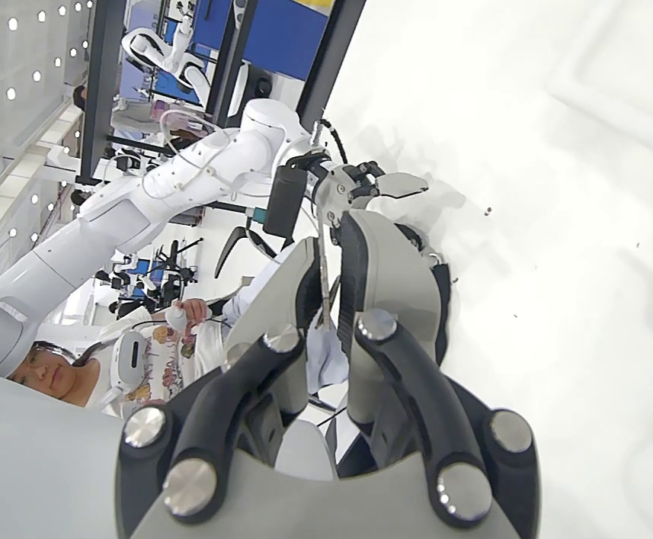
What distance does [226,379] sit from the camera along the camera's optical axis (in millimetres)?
81

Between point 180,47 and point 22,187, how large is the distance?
13.787 ft

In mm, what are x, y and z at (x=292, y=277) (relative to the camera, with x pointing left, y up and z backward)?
(11, -3, -109)

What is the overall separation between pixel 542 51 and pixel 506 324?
26.0cm

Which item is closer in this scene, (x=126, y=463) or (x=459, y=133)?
(x=126, y=463)

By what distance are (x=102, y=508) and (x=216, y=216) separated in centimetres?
385.7

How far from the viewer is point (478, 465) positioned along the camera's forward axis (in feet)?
0.209

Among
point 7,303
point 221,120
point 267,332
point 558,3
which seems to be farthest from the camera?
point 221,120

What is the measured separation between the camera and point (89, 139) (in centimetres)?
93.1

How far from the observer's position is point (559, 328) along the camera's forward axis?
0.950ft

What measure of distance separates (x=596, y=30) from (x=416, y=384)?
1.016ft

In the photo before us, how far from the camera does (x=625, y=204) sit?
25.0 cm

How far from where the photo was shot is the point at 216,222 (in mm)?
3974

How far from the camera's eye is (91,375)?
0.954 meters

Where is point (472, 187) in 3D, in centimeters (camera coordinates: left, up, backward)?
(-15.5, 8.7, -37.8)

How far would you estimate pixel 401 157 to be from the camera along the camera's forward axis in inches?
19.35

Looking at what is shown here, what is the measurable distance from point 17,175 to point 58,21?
2584mm

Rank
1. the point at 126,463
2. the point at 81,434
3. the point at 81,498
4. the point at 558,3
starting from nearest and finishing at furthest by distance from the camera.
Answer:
1. the point at 126,463
2. the point at 558,3
3. the point at 81,498
4. the point at 81,434

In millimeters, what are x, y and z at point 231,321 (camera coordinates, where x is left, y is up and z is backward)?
(277, -147, -1058)

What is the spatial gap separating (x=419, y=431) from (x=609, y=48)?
1.001 ft

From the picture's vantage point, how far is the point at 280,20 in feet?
6.206

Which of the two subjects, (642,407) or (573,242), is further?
(573,242)

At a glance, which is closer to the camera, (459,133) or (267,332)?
(267,332)
